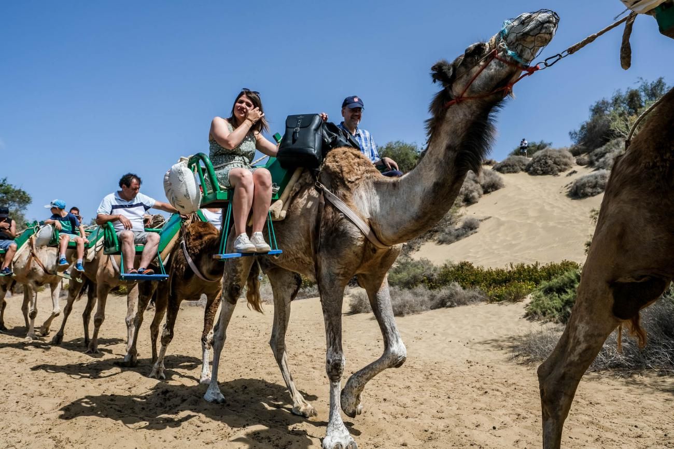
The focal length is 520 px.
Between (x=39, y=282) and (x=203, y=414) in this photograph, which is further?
(x=39, y=282)

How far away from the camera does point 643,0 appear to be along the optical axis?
237 cm

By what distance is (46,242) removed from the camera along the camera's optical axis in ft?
39.3

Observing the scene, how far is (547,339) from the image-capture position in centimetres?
868

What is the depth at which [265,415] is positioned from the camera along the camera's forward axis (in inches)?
223

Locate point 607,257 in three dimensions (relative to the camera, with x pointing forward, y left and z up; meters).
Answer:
(2.56, -1.34, -0.17)

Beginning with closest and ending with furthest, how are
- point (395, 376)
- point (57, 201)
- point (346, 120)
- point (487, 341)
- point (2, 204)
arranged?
point (346, 120) → point (395, 376) → point (487, 341) → point (57, 201) → point (2, 204)

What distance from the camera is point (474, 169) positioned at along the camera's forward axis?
4242 millimetres

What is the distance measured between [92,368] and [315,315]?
7890mm

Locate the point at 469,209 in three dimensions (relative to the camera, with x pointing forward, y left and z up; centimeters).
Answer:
(3428, -883, 98)

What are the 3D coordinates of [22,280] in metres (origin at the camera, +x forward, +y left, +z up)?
(12.60, 7.69, -1.36)

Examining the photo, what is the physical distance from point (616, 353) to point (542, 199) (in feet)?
86.9

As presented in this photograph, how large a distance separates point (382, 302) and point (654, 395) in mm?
3719

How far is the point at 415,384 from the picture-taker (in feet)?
23.3

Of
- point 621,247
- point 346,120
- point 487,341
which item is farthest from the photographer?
point 487,341

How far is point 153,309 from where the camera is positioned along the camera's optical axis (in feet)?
55.9

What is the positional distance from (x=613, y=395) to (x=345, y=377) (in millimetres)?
3507

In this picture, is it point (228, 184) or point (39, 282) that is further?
point (39, 282)

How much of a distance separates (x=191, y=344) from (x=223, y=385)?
4.40 meters

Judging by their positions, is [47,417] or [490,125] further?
[47,417]

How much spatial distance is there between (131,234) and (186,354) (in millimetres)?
2799

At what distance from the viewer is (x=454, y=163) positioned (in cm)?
427

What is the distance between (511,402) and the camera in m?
6.25
